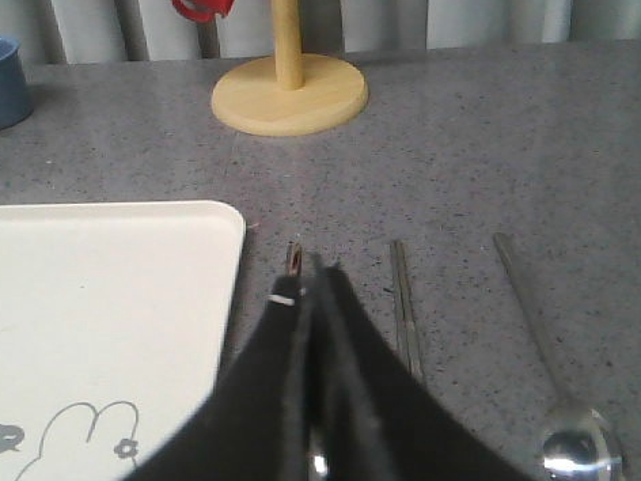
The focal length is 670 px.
Which would a vertical shutter slit moving right-to-left across the frame expose last, the spoon @ 581,453 or the printed drawing @ 90,443?
Answer: The printed drawing
To push the spoon @ 581,453 closer to the printed drawing @ 90,443, which way in the camera image should the gripper shove it, right or left?
Answer: Left
